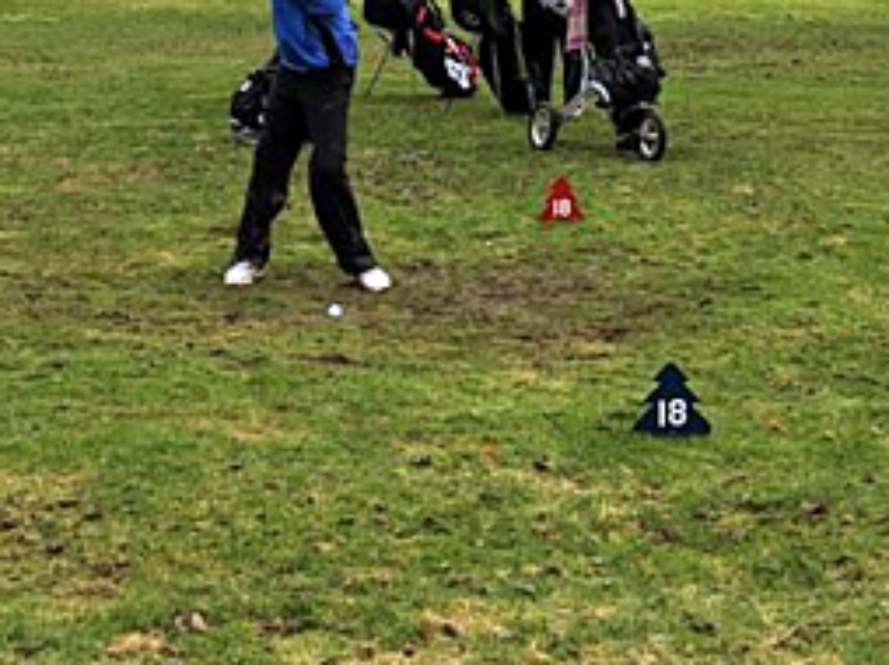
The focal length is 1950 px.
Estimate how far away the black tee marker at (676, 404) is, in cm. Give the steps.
Opposite edges: (632, 428), (711, 428)
Physical size across the line of sight: about 28.7 cm
Size in pixels = 711 - 632 = 79 px
Distance = focal length * physical size / size in pixels = 1950 * 28.7 / 79 = 708.4 cm
